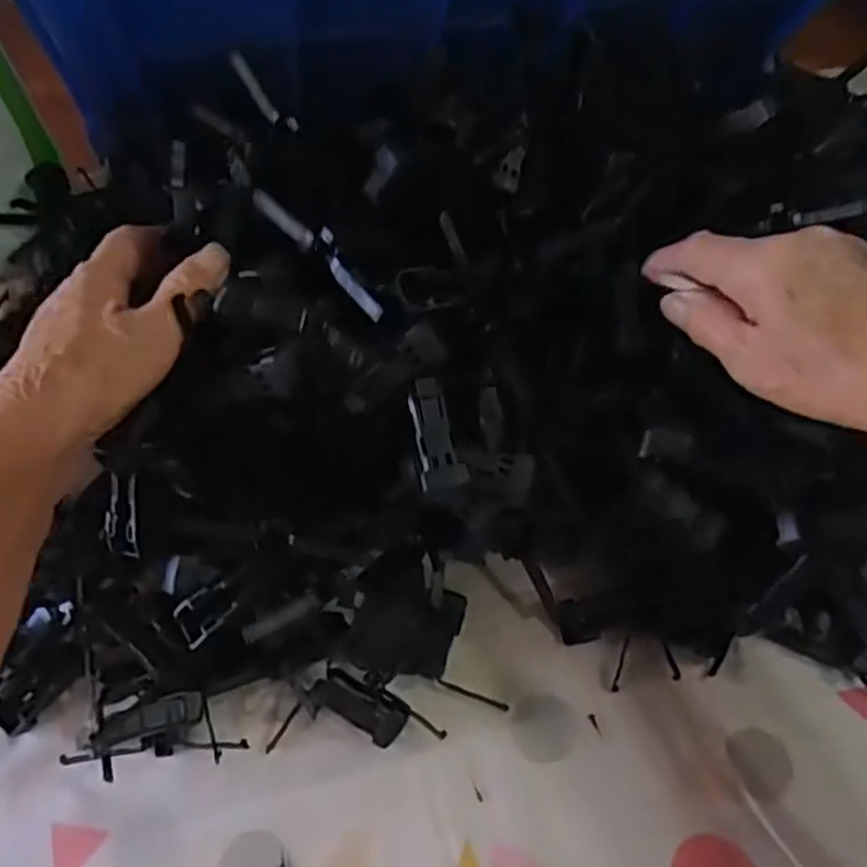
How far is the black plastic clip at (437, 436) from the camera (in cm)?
29.6
